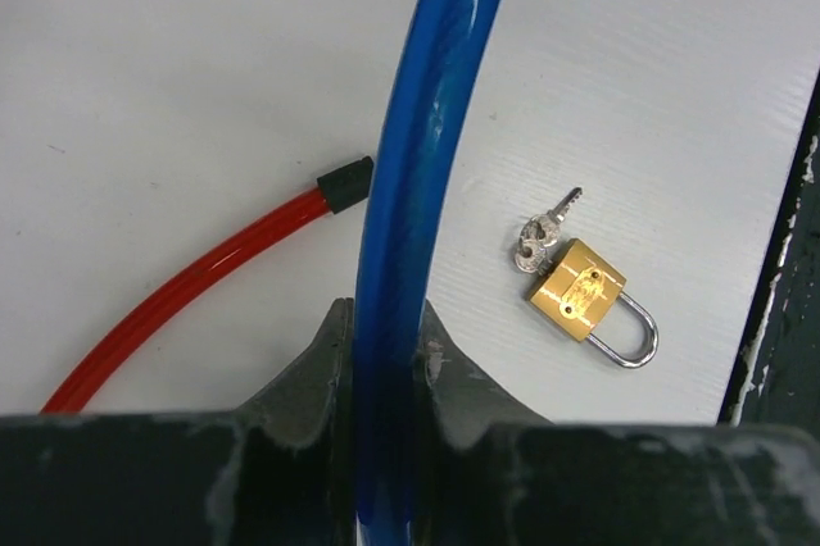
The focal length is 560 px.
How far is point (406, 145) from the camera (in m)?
0.080
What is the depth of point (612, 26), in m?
0.267
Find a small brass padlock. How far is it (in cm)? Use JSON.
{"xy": [575, 295], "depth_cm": 24.5}
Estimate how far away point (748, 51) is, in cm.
27.5
